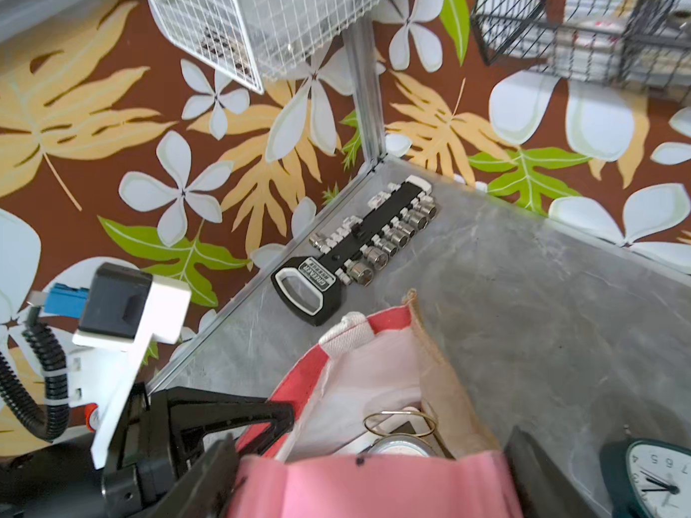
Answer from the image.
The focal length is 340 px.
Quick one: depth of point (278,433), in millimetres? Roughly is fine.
227

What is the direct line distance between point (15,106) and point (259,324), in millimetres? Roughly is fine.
356

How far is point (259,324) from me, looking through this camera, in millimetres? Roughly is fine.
537

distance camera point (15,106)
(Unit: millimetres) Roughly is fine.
316

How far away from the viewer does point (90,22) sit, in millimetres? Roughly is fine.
330

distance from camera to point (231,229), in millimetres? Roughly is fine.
562

